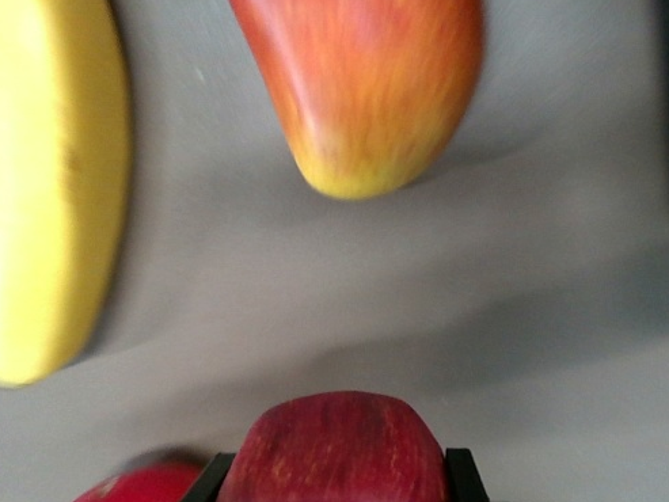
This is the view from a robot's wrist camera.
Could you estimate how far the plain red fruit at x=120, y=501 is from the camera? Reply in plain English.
The depth of the plain red fruit at x=120, y=501 is 7.9 in.

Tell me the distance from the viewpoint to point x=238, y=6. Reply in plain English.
Point x=238, y=6 has a depth from the camera of 5.0 in.

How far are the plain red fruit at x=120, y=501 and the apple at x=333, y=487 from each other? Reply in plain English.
Taking depth into account, the plain red fruit at x=120, y=501 and the apple at x=333, y=487 are 5.0 in apart.

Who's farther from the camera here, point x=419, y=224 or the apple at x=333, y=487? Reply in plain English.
Of point x=419, y=224 and the apple at x=333, y=487, the more distant from the viewpoint is point x=419, y=224.

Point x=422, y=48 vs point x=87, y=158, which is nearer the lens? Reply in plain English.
When point x=422, y=48 and point x=87, y=158 are compared by distance to the camera, the closer is point x=422, y=48.

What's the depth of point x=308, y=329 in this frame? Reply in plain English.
From where the picture was taken, point x=308, y=329 is about 8.0 in away.

